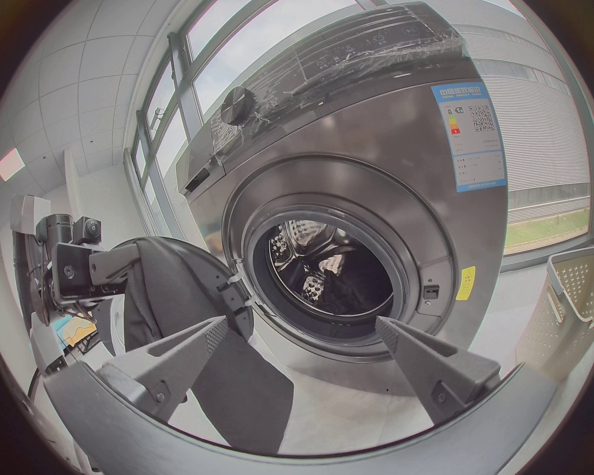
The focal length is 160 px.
How do the point at <350, 168> and the point at <181, 221> compare, which is closer to the camera?
=> point at <350, 168>
What's the z-distance of the point at <316, 301> from the camera, in cm?
=> 46.0
Checking: how far is the point at <170, 203> from my camera right now, in cm?
=> 201.4
Could you tell me how far apart the point at <181, 221> and the point at <427, 238> really are, in cm?
=> 257.1
Find the distance between the point at <207, 163> and the camera. I need it in cm.
=> 26.1
How far away does the point at <391, 192> sit from the point where this was shot, in cm?
=> 15.9
distance the point at <391, 192> and the point at <207, 163>
I need it in cm.
=> 30.4
What's the distance from my viewpoint to the point at <427, 238>, in cm?
=> 15.8
